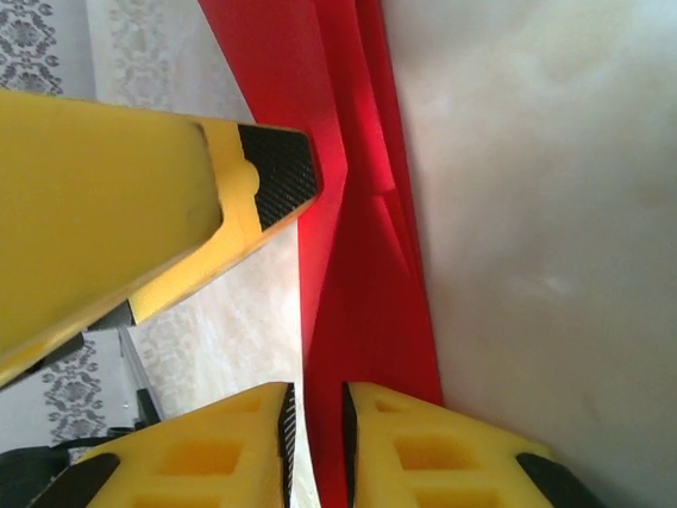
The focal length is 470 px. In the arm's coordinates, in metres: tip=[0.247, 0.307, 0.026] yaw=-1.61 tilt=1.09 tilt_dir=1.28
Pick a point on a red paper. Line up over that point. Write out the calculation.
Red paper: pixel (290, 7)
Where the gripper would land: (387, 382)
Gap right in the picture ≈ -0.025 m
Gap up in the picture ≈ 0.079 m
Picture right, in the arm's axes = (cos(yaw), sin(yaw)) = (cos(-1.61), sin(-1.61)) = (-0.039, -0.999)
Picture up, in the arm's axes = (-sin(yaw), cos(yaw)) = (0.999, -0.039)
Move = gap right × picture right + gap up × picture up = -0.025 × (-0.039, -0.999) + 0.079 × (0.999, -0.039) = (0.080, 0.022) m
New position = tip + move = (0.247, 0.307) + (0.080, 0.022) = (0.327, 0.329) m
Length of the move = √(0.080² + 0.022²) = 0.083 m
Lined up to begin with (within 0.02 m)? 0.083 ≥ 0.02, so no
